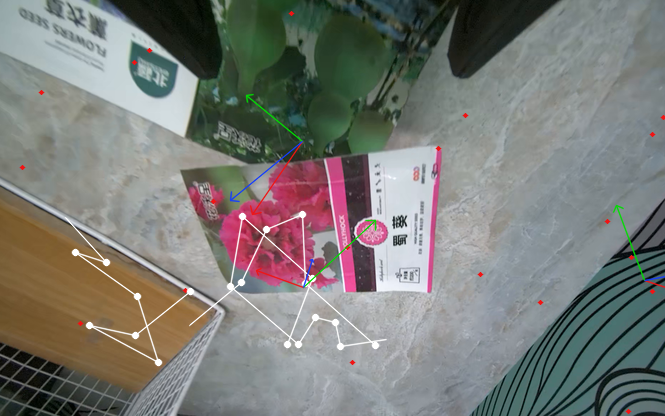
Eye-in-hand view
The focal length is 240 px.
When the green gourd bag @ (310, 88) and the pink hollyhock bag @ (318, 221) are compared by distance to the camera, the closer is the green gourd bag.
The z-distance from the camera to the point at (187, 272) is 211 mm.
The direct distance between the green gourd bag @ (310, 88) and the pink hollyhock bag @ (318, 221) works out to 85 mm.
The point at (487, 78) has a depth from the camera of 135 mm.
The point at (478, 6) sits 78 mm from the camera.
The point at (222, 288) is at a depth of 220 mm.
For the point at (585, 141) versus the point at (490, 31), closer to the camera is the point at (490, 31).
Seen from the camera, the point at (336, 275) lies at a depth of 202 mm.
